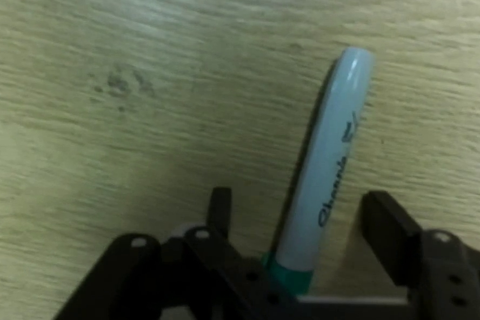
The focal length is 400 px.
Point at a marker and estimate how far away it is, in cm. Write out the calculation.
Location: (292, 265)
Endpoints: (302, 163), (341, 175)
Size in the image = √((341 - 302)² + (175 - 163)²) = 41 px
True size ≈ 1.6 cm
Depth = focal length × true size / size in the image = 400 × 1.6 / 41 = 15.6 cm
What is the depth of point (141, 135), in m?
0.172
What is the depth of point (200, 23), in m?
0.163
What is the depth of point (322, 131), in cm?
15.6
